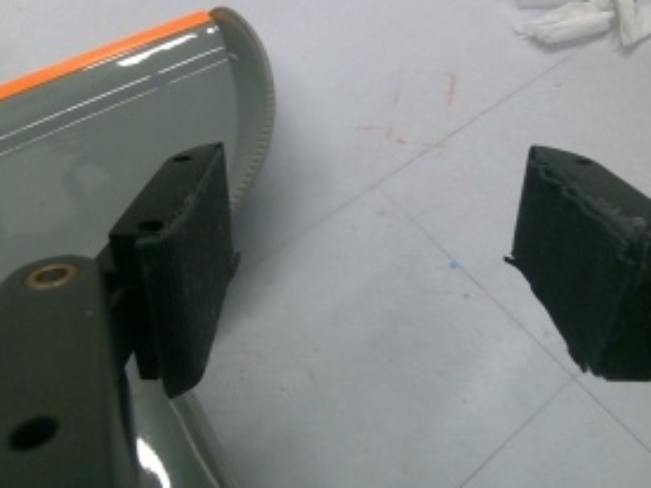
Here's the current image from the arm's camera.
**How do point 338,244 and point 109,27 compare, which is closer to the camera?**
point 338,244

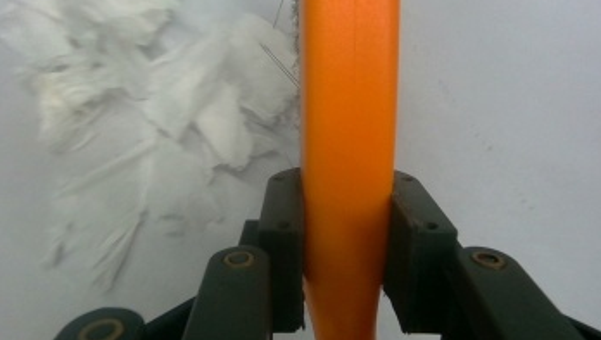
**How do point 330,56 and point 215,92 compare, which is closer to the camera?**
point 330,56

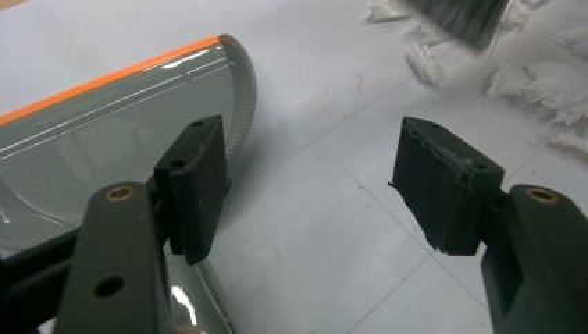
**How do point 64,114 and point 274,249 compare, which is closer to the camera?**
point 274,249

